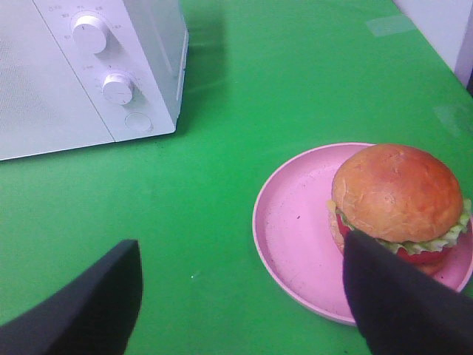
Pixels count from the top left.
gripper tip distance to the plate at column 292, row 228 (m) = 0.280
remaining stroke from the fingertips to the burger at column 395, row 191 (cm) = 15.7
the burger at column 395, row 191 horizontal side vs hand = right
